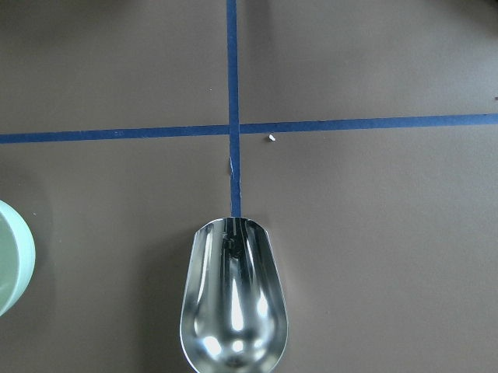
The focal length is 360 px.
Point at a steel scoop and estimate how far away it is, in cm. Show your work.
Pixel: (234, 315)
Opposite edges: (184, 295), (282, 295)
Apparent size = 282 - 184 = 98 px
Physical size ≈ 9.1 cm
Distance from the camera = focal length × physical size / apparent size = 360 × 9.1 / 98 = 33.4 cm
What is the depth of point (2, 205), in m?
0.364
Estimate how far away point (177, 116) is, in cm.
37.0
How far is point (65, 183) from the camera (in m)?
0.377
